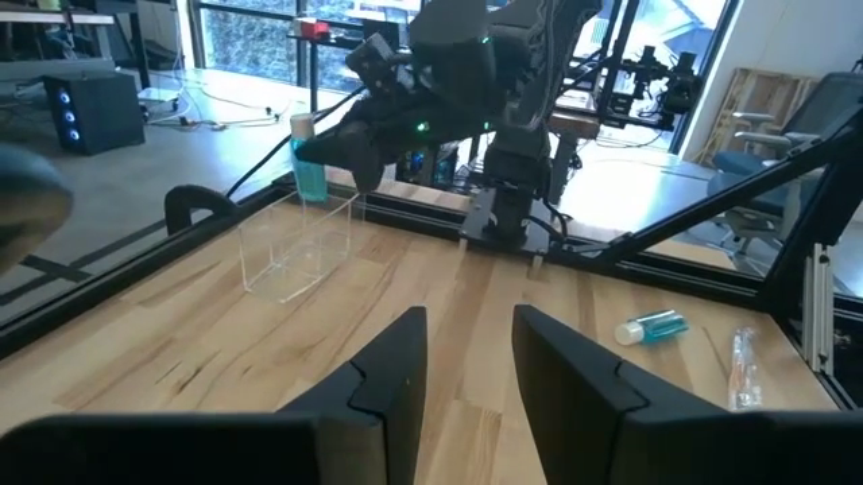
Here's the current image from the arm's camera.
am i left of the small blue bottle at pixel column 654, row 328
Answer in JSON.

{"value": true}

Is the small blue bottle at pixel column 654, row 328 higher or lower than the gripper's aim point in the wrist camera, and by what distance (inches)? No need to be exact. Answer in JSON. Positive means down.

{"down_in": 8}

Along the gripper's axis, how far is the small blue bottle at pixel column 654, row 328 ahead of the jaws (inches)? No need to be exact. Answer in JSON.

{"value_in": 13}

